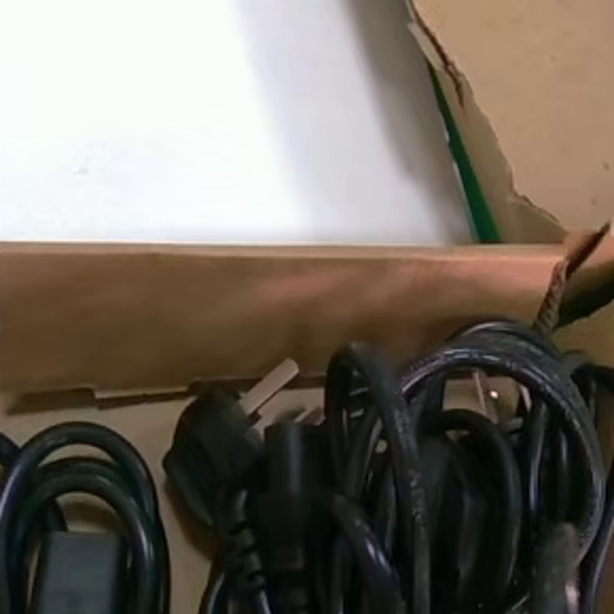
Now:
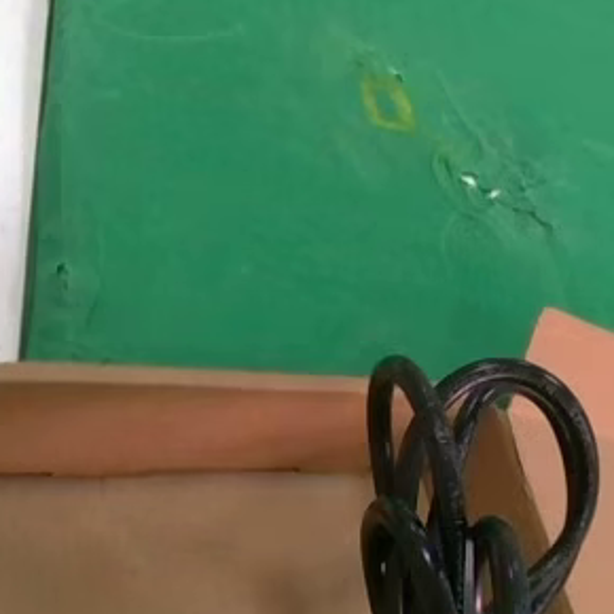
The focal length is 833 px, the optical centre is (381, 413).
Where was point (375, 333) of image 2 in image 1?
out of view
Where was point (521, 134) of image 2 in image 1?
out of view
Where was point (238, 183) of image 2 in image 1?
out of view
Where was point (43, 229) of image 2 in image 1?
out of view
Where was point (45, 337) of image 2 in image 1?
out of view
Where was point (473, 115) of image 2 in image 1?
out of view
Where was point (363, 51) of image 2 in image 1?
out of view
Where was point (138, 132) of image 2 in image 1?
out of view
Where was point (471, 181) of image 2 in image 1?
out of view
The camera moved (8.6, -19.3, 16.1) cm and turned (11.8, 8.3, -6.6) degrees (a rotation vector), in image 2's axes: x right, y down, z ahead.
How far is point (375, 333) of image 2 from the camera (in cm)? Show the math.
Same point in image 1: out of view, so can't triangulate
Depth ≈ 37.3 cm
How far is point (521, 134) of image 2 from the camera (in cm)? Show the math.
Same point in image 1: out of view, so can't triangulate
Depth ≈ 51.1 cm
